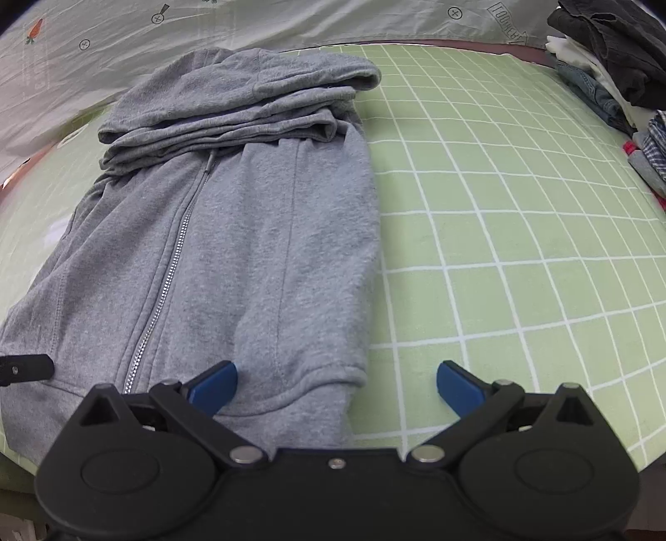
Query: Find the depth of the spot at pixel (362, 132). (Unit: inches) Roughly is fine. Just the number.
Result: 10
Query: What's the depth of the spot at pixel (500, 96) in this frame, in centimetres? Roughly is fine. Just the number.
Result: 32
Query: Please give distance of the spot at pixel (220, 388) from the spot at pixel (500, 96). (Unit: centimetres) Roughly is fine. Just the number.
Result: 45
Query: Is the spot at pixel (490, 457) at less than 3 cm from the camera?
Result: no
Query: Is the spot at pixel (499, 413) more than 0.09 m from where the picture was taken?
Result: no
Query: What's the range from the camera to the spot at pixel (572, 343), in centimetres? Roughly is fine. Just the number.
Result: 15
